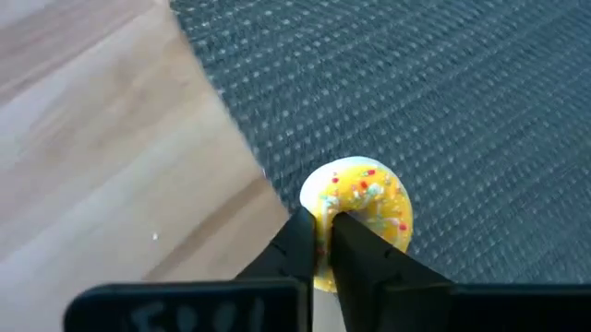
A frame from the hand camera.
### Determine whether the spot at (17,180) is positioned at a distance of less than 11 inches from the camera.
yes

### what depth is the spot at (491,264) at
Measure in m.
Depth: 0.160 metres.

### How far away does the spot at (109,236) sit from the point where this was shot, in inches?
5.2 inches.

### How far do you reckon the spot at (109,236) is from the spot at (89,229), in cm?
Around 0.9 centimetres.

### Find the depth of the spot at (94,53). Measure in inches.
Maybe 5.5 inches.

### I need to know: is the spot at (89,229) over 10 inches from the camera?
no

